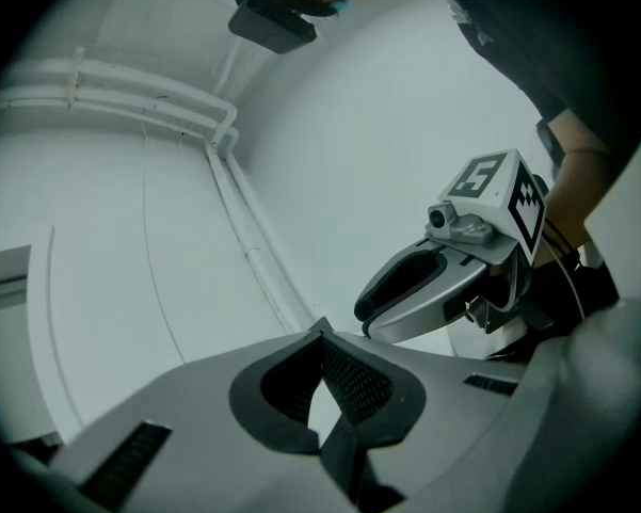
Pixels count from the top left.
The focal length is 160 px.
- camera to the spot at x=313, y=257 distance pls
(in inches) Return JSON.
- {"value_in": 43}
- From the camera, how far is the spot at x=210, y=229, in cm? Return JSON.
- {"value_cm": 82}
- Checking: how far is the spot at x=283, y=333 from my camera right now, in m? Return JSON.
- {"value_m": 0.82}
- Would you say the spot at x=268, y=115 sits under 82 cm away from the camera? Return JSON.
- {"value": false}
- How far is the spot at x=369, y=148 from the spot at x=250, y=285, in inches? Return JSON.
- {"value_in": 44}
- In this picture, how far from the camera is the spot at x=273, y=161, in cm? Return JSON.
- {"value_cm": 121}
